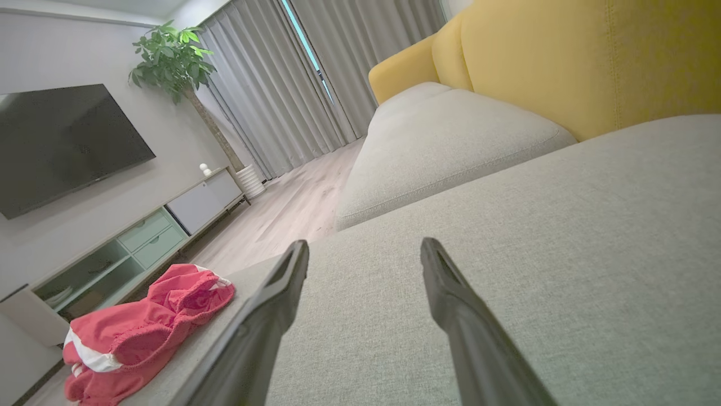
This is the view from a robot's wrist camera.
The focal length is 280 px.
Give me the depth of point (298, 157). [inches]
I'd say 154.3 in.

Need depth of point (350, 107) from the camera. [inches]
138.7 in from the camera.

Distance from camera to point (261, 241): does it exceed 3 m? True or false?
False.

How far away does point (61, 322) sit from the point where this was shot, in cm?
About 143.6 cm.

